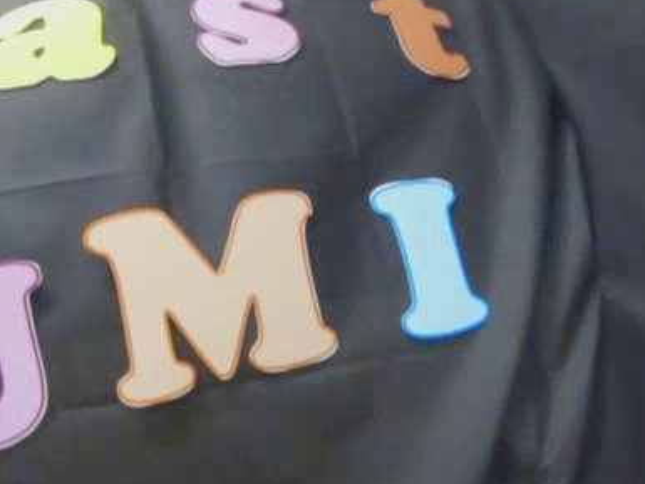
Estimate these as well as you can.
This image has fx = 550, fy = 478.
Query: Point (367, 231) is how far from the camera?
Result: 89.6 cm
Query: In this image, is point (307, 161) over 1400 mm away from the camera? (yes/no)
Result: no
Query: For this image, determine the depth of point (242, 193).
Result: 83.0 cm
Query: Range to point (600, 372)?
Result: 101.7 cm
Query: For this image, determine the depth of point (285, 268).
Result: 81.1 cm
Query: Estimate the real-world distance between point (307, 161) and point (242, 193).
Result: 13.3 cm
